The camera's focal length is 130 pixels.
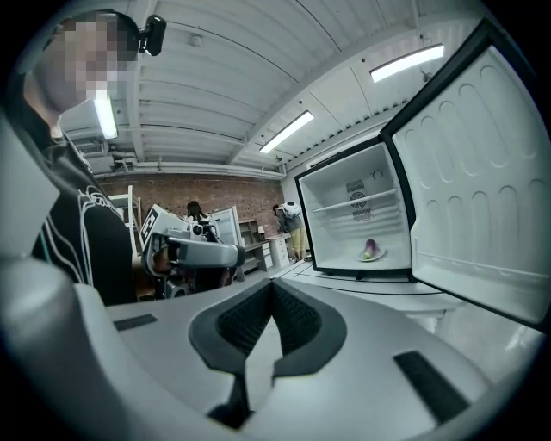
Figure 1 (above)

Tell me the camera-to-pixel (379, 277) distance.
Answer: 1.3 ft.
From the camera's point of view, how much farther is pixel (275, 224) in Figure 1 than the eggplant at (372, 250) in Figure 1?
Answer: 11.2 ft.
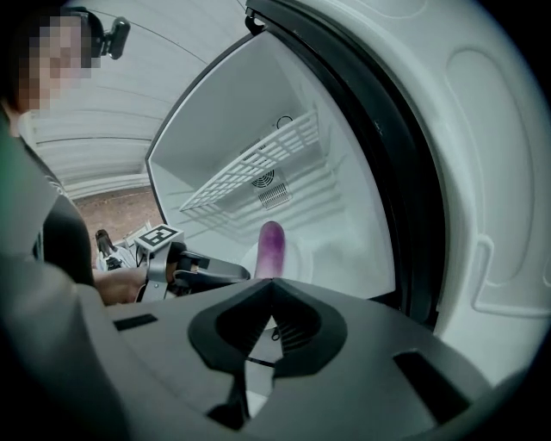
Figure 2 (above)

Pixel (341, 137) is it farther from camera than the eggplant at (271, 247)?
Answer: No.
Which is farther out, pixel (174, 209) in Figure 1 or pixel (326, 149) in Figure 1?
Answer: Pixel (326, 149) in Figure 1.
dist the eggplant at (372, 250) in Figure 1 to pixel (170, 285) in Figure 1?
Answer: 2.3 ft.
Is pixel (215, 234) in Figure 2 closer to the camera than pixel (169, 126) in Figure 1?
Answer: Yes.
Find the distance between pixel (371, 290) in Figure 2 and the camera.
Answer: 0.5 ft.
